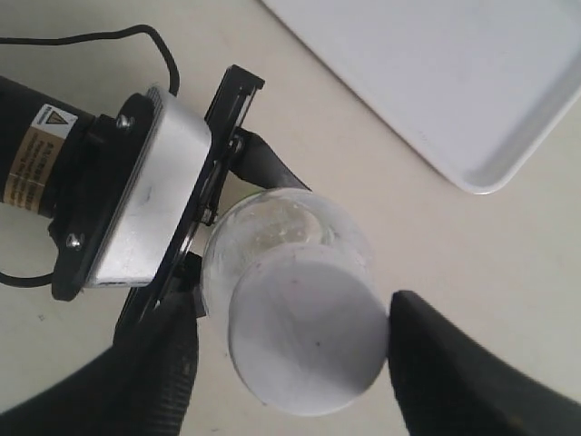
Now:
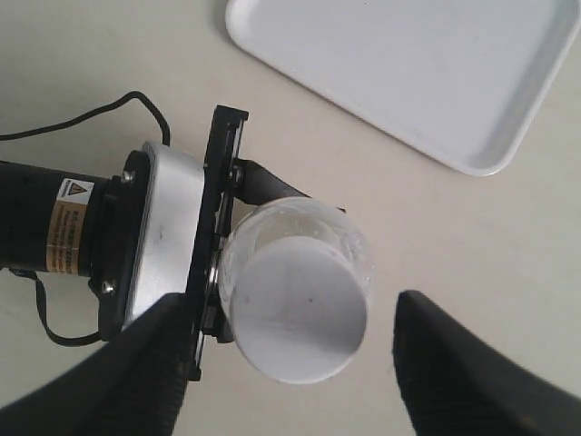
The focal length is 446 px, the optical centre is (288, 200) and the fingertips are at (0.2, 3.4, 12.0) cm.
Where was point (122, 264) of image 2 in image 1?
[96, 219]
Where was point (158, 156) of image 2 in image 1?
[165, 108]
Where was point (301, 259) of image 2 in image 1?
[316, 276]
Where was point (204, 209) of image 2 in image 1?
[200, 178]
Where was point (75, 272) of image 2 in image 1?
[35, 210]
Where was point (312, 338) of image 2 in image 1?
[321, 370]
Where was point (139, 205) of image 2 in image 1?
[131, 157]
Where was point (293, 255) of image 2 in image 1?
[307, 271]
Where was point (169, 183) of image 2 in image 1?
[170, 141]
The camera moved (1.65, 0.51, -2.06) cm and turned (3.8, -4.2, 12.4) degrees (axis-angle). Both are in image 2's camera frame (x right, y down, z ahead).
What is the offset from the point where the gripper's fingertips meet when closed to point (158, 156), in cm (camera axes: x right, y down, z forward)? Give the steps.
Match in image 1: (165, 108)
Lens distortion: small
With the camera's turn undone = (165, 108) rotated by (-3.8, 4.2, -12.4) degrees = (187, 164)
Disparity in x = 187 - 158 = 29 px
Pixels from centre = 187 - 288 = -101 px
Depth = (focal length * move right - pixels from centre * move ahead) / disparity = (446 * 1.65 - (-101) * (-2.06)) / 29 = (735.9 - 208.06) / 29 = 527.84 / 29 = 18.2 cm
Right of the camera = (x - centre x) * depth / focal length = (158 - 288) * 18.2 / 446 = -5.3 cm
Down from the camera = (y - centre y) * depth / focal length = (156 - 200) * 18.2 / 446 = -1.8 cm
From the fingertips = (right, down, depth) - fingertips = (-5.3, -1.8, 18.2) - (0.2, 3.4, 12.0) = (-5.5, -5.2, 6.2) cm
Between the fingers? no
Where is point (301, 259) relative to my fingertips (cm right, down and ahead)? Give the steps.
Match in image 1: (316, 276)
Lens distortion: small
With the camera's turn undone = (316, 276) rotated by (-3.8, 4.2, -12.4) degrees = (369, 296)
Disparity in x = 369 - 301 = 68 px
Pixels from centre = 369 - 288 = 81 px
Depth = (focal length * move right - pixels from centre * move ahead) / disparity = (446 * 1.65 - 81 * (-2.06)) / 68 = (735.9 - (-166.86)) / 68 = 902.76 / 68 = 13.3 cm
Right of the camera = (x - centre x) * depth / focal length = (301 - 288) * 13.3 / 446 = 0.4 cm
Down from the camera = (y - centre y) * depth / focal length = (259 - 200) * 13.3 / 446 = 1.8 cm
From the fingertips = (right, down, depth) - fingertips = (0.4, 1.8, 13.3) - (0.2, 3.4, 12.0) = (0.2, -1.6, 1.3) cm
Between the fingers? no
